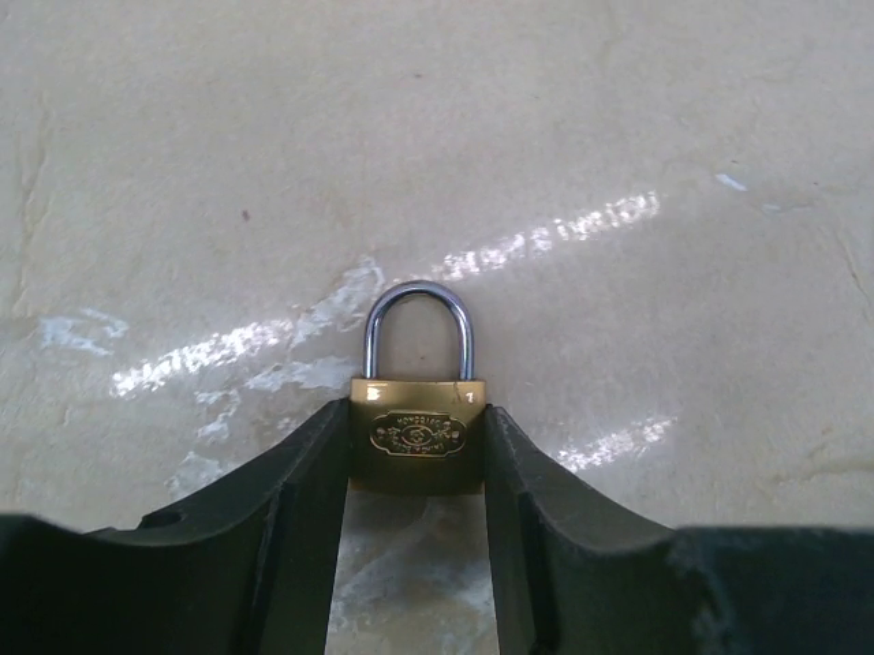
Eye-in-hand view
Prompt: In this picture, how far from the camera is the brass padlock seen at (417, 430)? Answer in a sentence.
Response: The camera sees the brass padlock seen at (417, 430) at a depth of 14.0 cm.

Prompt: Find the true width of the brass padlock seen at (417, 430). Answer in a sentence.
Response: Measured across, the brass padlock seen at (417, 430) comes to 3.6 cm.

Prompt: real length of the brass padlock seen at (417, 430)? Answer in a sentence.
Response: End to end, the brass padlock seen at (417, 430) spans about 5.8 cm.

